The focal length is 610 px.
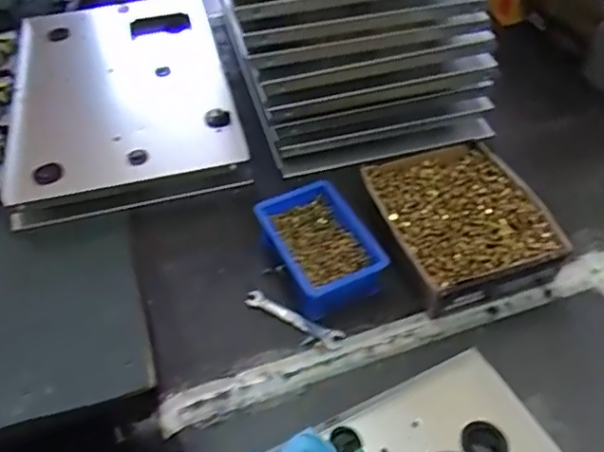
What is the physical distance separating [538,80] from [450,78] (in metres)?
0.309

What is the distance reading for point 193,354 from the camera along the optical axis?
640mm

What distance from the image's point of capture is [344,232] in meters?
0.715

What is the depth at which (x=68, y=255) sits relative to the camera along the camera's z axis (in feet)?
2.481

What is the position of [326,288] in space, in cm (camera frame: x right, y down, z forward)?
(2.6, 6.6, 64.3)

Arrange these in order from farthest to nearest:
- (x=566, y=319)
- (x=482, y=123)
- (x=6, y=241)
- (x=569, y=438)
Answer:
1. (x=482, y=123)
2. (x=6, y=241)
3. (x=566, y=319)
4. (x=569, y=438)

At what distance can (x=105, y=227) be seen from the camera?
2.525 feet

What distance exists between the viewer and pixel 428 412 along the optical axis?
57.2cm

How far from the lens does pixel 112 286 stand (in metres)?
0.723

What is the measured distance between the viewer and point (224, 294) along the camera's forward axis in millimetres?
695

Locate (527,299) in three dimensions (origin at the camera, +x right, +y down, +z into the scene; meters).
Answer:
(0.257, 0.084, 0.692)

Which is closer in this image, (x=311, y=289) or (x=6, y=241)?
(x=311, y=289)

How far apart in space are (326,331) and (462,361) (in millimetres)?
146

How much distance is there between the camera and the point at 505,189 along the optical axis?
0.751 meters

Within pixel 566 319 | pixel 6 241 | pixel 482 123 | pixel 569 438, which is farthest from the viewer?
pixel 482 123

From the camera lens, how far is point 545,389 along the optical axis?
61.5cm

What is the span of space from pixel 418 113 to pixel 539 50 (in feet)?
1.240

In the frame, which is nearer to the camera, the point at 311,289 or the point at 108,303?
the point at 311,289

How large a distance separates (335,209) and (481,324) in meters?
0.212

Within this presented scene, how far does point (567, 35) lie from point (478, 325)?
62.0cm

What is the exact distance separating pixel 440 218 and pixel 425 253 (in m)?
0.060

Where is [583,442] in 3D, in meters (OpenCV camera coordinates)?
(0.267, 0.206, 0.575)
